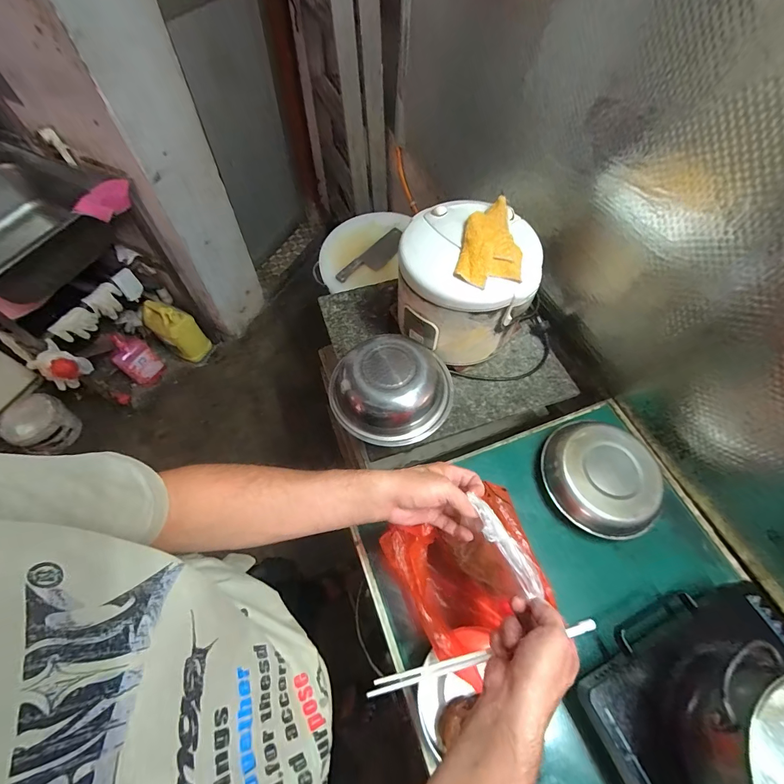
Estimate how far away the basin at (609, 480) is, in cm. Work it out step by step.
Edges: (542, 480), (664, 480)
Real span ≈ 21.4 cm
Apparent span = 664 - 542 = 122 px
Focal length ≈ 360 px
Distance = focal length × real span / apparent span = 360 × 21.4 / 122 = 63.1 cm
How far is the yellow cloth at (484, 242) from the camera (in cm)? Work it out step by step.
Edges: (500, 195), (500, 278)
Real span ≈ 14.1 cm
Apparent span = 278 - 195 = 83 px
Distance = focal length × real span / apparent span = 360 × 14.1 / 83 = 61.2 cm
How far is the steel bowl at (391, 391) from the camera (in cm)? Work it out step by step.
Edges: (328, 391), (454, 391)
Real span ≈ 22.9 cm
Apparent span = 454 - 328 = 126 px
Distance = focal length × real span / apparent span = 360 × 22.9 / 126 = 65.4 cm
